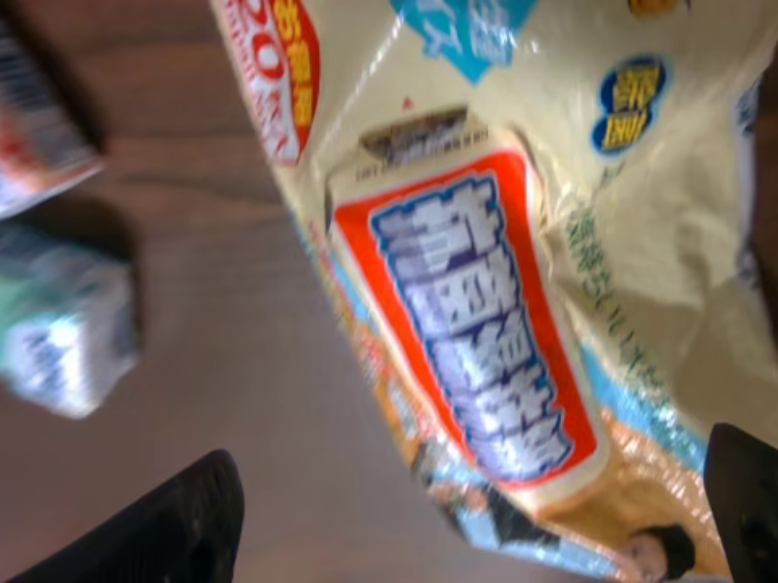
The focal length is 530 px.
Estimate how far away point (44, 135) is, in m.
0.139
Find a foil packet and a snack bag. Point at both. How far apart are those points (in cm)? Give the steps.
Foil packet: pixel (38, 308), depth ≈ 15.6 cm
Snack bag: pixel (20, 156), depth ≈ 13.4 cm
Gap across the image ≈ 4.2 cm
Depth gap = 15.6 - 13.4 = 2.2 cm
Total distance = √(gap across the image² + depth gap²) = √(4.2² + 2.2²) = 4.7 cm
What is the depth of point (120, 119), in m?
0.150
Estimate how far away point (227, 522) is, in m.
0.092
